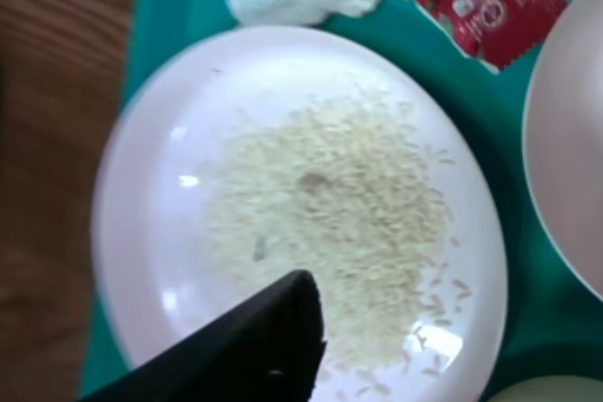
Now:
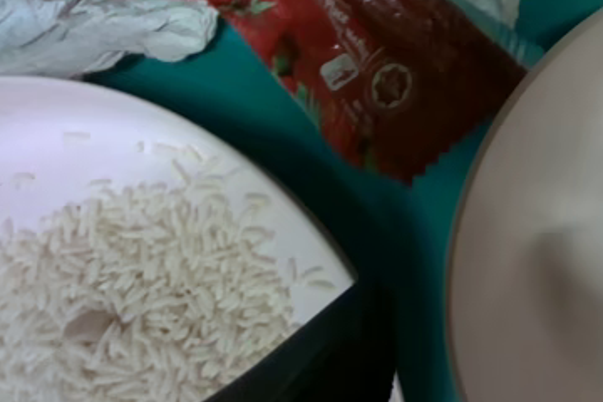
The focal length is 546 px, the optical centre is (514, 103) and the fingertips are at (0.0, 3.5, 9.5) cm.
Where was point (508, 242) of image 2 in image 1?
[564, 118]
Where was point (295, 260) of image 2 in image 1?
[430, 146]
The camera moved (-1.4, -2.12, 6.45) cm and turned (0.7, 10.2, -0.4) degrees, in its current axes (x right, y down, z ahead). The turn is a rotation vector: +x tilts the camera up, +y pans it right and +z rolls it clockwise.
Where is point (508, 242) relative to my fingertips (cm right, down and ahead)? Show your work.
Same point in image 1: (564, 118)
Lens distortion: small
Without the rotation = (564, 118) rotated by (-0.7, -10.2, 0.4) degrees = (466, 125)
Disparity in y = 125 - 242 = -117 px
Pixels from centre = 125 - 103 = 22 px
Depth = (focal length × move down - pixels from centre × move ahead) / disparity = (546 × (-2.12) - 22 × 6.45) / (-117) = (-1157.52 - 141.9) / (-117) = -1299.42 / (-117) = 11.1 cm
Right of the camera = (x - centre x) × depth / focal length = (508 - 514) × 11.1 / 546 = -0.1 cm
Down from the camera = (y - centre y) × depth / focal length = (242 - 103) × 11.1 / 546 = 2.8 cm
Offset = (right, down, depth) - fingertips = (-0.1, 2.8, 11.1) - (0.0, 3.5, 9.5) = (-0.1, -0.7, 1.6) cm
Between the fingers? no
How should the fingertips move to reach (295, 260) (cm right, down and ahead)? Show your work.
Same point in image 1: (430, 146)
Lens distortion: small
Without the rotation = (430, 146) rotated by (-0.7, -10.2, 0.4) degrees = (326, 154)
Disparity in y = 154 - 260 = -106 px
Pixels from centre = 154 - 103 = 51 px
Depth = (focal length × move down - pixels from centre × move ahead) / disparity = (546 × (-2.12) - 51 × 6.45) / (-106) = (-1157.52 - 328.95) / (-106) = -1486.47 / (-106) = 14.0 cm
Right of the camera = (x - centre x) × depth / focal length = (295 - 514) × 14.0 / 546 = -5.6 cm
Down from the camera = (y - centre y) × depth / focal length = (260 - 103) × 14.0 / 546 = 4.0 cm
Offset = (right, down, depth) - fingertips = (-5.6, 4.0, 14.0) - (0.0, 3.5, 9.5) = (-5.6, 0.5, 4.5) cm
Between the fingers? no
